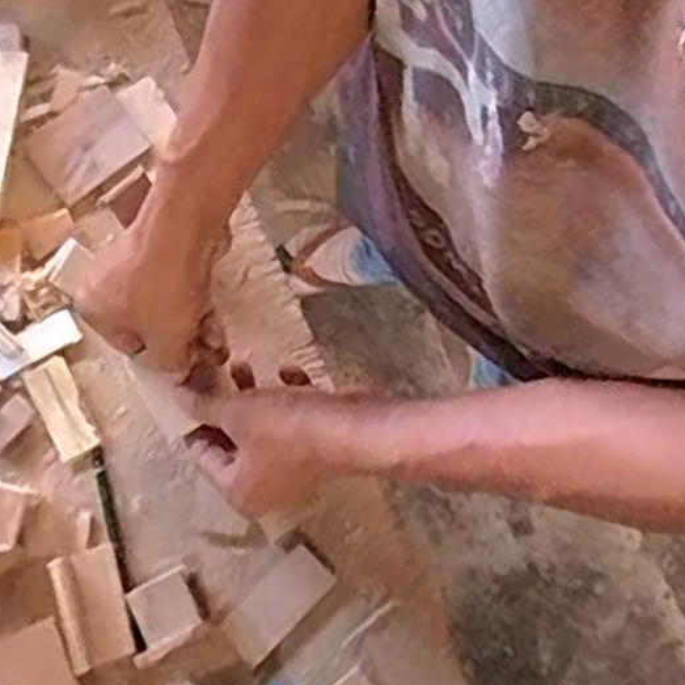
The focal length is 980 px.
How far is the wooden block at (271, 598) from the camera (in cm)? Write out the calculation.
Edges: (320, 560), (235, 651)
Real size: about 8.0 cm
Size in the image = sqrt((320 - 235)^2 + (651 - 560)^2) = 125 px
Depth = focal length * real size / size in the image = 980 * 8.0 / 125 = 62.7 cm
